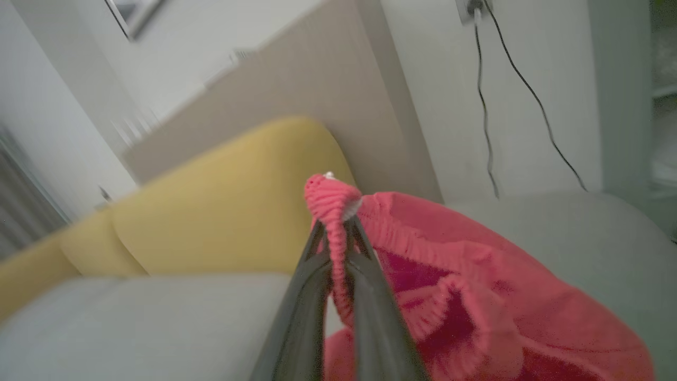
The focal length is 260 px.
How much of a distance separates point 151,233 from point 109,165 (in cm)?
92.4

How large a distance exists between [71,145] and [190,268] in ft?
5.244

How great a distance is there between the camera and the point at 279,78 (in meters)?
0.819

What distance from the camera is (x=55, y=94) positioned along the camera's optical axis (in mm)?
1516

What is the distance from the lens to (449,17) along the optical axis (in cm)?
77.6

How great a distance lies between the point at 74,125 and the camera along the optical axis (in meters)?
1.594

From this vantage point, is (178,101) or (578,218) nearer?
(578,218)

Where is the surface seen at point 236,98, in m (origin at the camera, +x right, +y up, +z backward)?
(-0.375, 0.380, -0.937)

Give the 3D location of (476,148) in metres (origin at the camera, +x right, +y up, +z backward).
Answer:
(0.494, 0.191, -0.921)

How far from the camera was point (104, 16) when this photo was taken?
1.332 m

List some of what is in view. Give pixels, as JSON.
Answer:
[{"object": "black cable", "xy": [484, 107]}, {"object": "garment", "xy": [475, 296]}]

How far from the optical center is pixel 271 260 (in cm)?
76.0

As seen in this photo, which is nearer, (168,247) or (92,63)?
(168,247)

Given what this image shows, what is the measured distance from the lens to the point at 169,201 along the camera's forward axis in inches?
36.69

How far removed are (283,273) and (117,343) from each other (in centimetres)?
52.0

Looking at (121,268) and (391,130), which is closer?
(391,130)

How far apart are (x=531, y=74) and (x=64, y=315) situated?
2.176 metres

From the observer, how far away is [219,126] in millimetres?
1050
